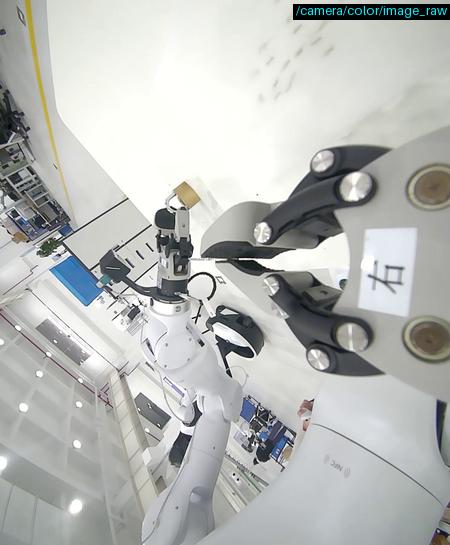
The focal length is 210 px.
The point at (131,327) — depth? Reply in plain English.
The distance between the camera and the point at (131,327) comes out to 4.02 m.
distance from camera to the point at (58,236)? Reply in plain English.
The image puts the point at (58,236) at a depth of 4.66 m.
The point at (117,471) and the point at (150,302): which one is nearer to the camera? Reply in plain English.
Between the point at (150,302) and the point at (117,471), the nearer to the camera turns out to be the point at (150,302).
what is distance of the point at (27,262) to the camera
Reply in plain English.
From where the picture was taken, the point at (27,262) is about 4.66 m away.
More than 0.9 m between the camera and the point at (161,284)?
no
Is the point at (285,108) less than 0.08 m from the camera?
no
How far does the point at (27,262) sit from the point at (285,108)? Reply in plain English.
Between the point at (285,108) and the point at (27,262), the distance is 6.31 m.
